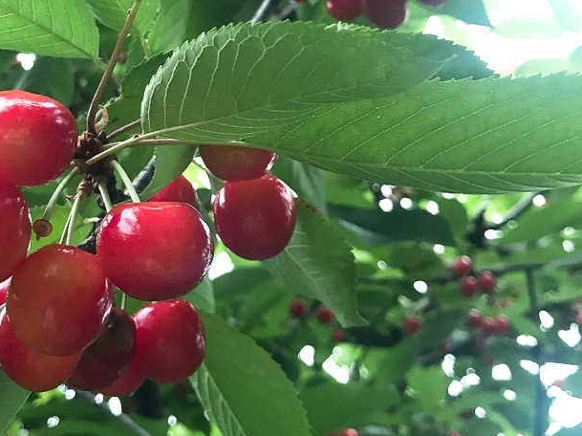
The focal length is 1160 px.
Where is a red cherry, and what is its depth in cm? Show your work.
Pixel: (155, 249)
Edge pixels: (97, 245), (212, 252)
Size in pixels = sqrt((212 - 97)^2 + (252 - 245)^2) = 115 px
Actual size ≈ 2.2 cm
Depth = focal length * actual size / size in pixels = 1160 * 2.2 / 115 = 22.2 cm
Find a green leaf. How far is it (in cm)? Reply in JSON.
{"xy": [258, 416], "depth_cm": 28.8}
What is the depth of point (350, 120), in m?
0.215
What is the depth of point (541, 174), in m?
0.214
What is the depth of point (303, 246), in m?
0.302
